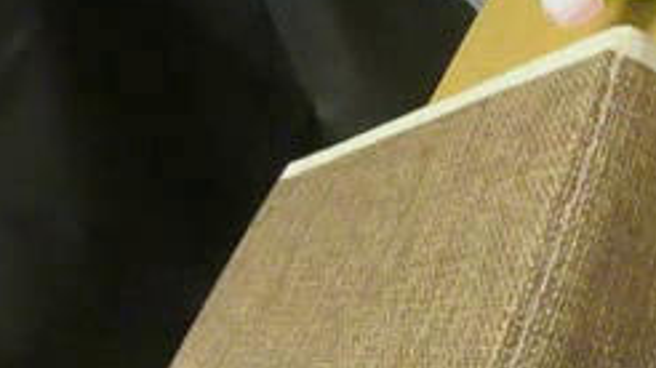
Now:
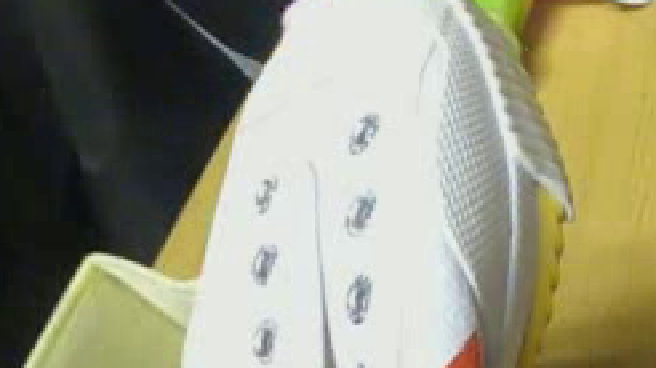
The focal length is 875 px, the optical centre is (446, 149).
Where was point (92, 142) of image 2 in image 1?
[325, 89]
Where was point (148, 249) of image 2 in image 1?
hidden
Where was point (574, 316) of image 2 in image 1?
out of view
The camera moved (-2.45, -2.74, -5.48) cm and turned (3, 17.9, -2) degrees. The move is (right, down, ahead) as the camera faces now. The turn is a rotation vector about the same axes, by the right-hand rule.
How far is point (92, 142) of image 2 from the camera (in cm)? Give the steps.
In image 1: (325, 89)
Lens distortion: too large to triangulate
Estimated depth ≈ 106.1 cm
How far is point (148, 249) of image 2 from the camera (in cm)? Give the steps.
In image 1: hidden, so can't triangulate
Estimated depth ≈ 109.9 cm
